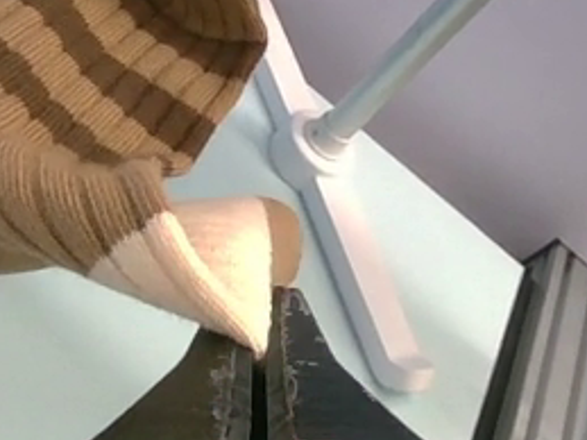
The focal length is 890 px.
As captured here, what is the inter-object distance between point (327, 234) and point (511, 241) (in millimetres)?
247

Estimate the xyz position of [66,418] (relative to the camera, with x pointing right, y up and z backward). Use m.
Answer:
(-0.114, -0.098, -0.437)

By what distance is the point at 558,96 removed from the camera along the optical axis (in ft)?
2.22

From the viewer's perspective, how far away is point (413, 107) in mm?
733

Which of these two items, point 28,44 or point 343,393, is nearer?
point 343,393

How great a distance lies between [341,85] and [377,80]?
177 millimetres

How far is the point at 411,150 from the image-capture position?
75.8 cm

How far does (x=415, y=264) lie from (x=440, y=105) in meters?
0.15

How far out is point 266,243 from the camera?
0.416 feet

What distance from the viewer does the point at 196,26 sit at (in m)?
0.17

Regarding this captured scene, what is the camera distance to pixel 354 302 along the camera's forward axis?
1.900ft

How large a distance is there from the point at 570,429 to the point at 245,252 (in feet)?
1.88

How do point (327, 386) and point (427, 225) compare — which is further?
point (427, 225)

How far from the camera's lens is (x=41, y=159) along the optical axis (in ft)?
0.41

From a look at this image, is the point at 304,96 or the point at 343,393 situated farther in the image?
the point at 304,96

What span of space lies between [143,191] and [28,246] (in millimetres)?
20

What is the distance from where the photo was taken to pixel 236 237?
4.78 inches

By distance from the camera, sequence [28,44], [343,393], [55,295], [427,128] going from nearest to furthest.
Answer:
[343,393] → [28,44] → [55,295] → [427,128]

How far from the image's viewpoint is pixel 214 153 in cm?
59.6

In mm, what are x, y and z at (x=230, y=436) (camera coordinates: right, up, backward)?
(-6, -21, -85)

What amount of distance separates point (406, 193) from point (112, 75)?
1.780 feet

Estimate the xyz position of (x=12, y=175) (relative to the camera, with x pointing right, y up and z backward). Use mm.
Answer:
(-40, 6, -125)

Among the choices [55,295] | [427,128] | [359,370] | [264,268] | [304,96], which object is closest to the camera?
[264,268]
